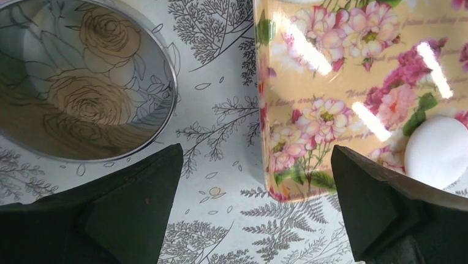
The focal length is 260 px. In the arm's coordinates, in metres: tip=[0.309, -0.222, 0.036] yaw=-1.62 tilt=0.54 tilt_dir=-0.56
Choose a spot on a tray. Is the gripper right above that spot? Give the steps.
Tray: pixel (390, 55)
Where the gripper would land: (247, 134)
Error right in the picture ≈ 0.095 m
Error up in the picture ≈ 0.047 m
Picture right, in the arm's axes = (cos(yaw), sin(yaw)) = (cos(-1.62), sin(-1.62)) = (-0.049, -0.999)
Picture up, in the arm's axes = (-sin(yaw), cos(yaw)) = (0.999, -0.049)
Move = error right * picture right + error up * picture up = 0.095 * (-0.049, -0.999) + 0.047 * (0.999, -0.049) = (0.042, -0.097) m
Goal = tip + move = (0.309, -0.222) + (0.042, -0.097) = (0.351, -0.319) m
Length of the move = sqrt(0.042^2 + (-0.097)^2) = 0.106 m
Lined up (within 0.02 m)? 0.106 >= 0.02, so no
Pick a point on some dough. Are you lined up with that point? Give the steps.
Dough: pixel (437, 156)
Where the gripper would land: (247, 134)
Error right in the picture ≈ 0.149 m
Error up in the picture ≈ -0.032 m
Picture right, in the arm's axes = (cos(yaw), sin(yaw)) = (cos(-1.62), sin(-1.62)) = (-0.049, -0.999)
Picture up, in the arm's axes = (-sin(yaw), cos(yaw)) = (0.999, -0.049)
Move = error right * picture right + error up * picture up = 0.149 * (-0.049, -0.999) + (-0.032) * (0.999, -0.049) = (-0.039, -0.147) m
Goal = tip + move = (0.309, -0.222) + (-0.039, -0.147) = (0.270, -0.369) m
Length of the move = sqrt((-0.039)^2 + (-0.147)^2) = 0.152 m
Lined up (within 0.02 m)? 0.152 >= 0.02, so no
